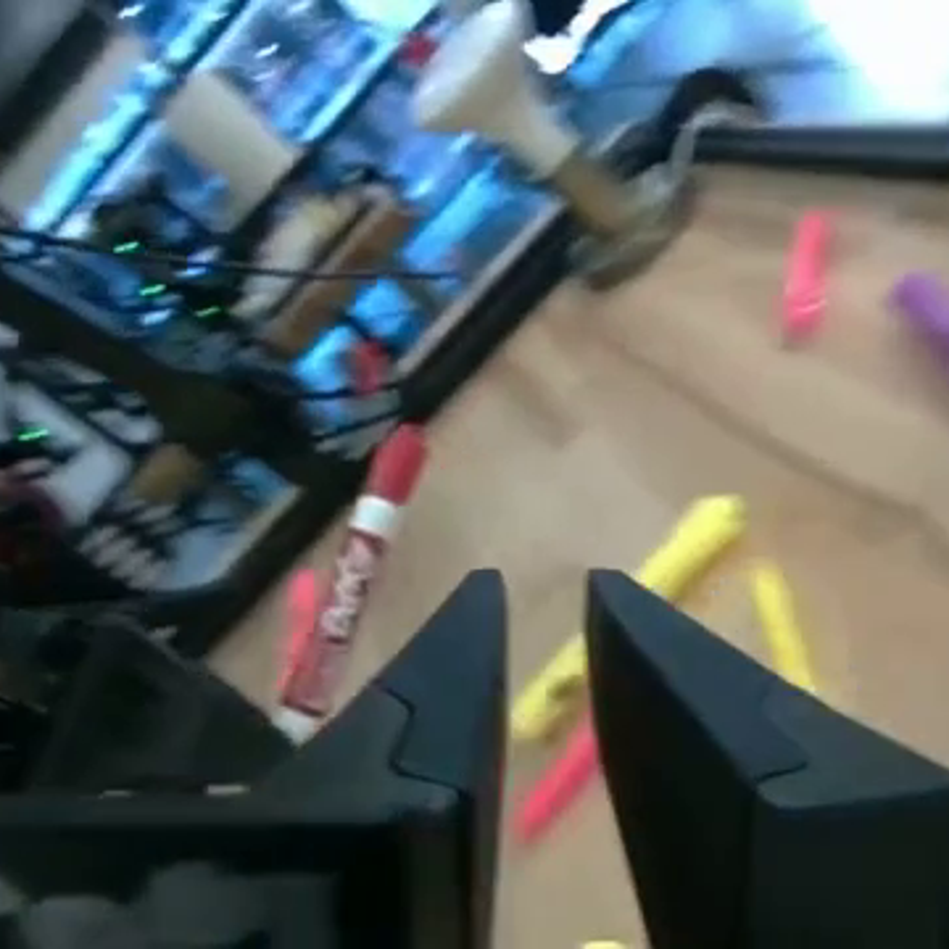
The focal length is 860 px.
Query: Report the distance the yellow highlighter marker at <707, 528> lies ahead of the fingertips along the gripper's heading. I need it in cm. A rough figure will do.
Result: 20
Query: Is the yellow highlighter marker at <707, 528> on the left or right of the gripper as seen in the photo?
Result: right
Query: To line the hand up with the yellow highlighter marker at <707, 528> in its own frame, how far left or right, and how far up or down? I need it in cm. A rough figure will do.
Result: right: 8, down: 8
